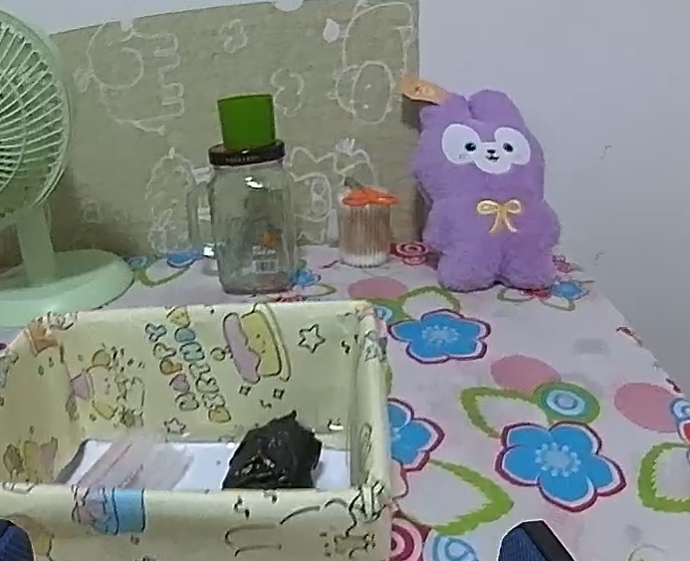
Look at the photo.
From where the picture was taken, the surface at x=428, y=242 is about 61.2 cm away.
The surface at x=227, y=204 has a depth from the camera of 56.2 cm.
The camera sees the surface at x=280, y=297 at a depth of 58.8 cm.
The surface at x=60, y=548 has a depth from the camera of 20.0 cm.
As far as I can tell, the surface at x=111, y=395 is 34.2 cm from the camera.
